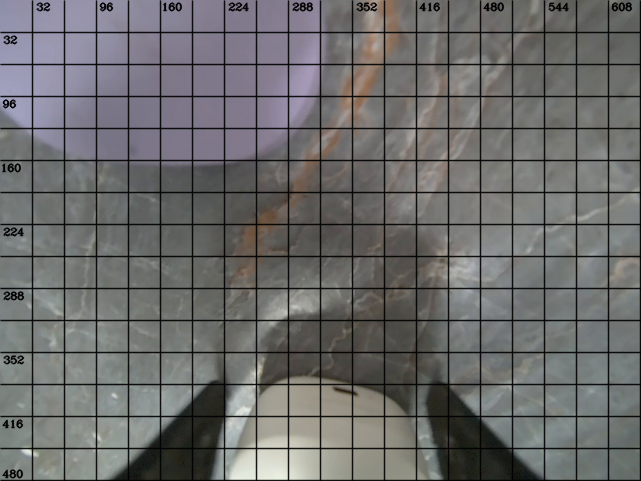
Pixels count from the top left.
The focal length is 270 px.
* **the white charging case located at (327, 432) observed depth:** 7 cm
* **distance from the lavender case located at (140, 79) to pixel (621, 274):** 13 cm
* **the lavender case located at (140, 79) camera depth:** 5 cm
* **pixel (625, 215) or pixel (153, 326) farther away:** Pixel (153, 326)
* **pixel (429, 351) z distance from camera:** 9 cm
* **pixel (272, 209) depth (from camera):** 8 cm
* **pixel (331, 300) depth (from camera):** 8 cm
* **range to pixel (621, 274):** 8 cm
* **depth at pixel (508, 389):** 9 cm
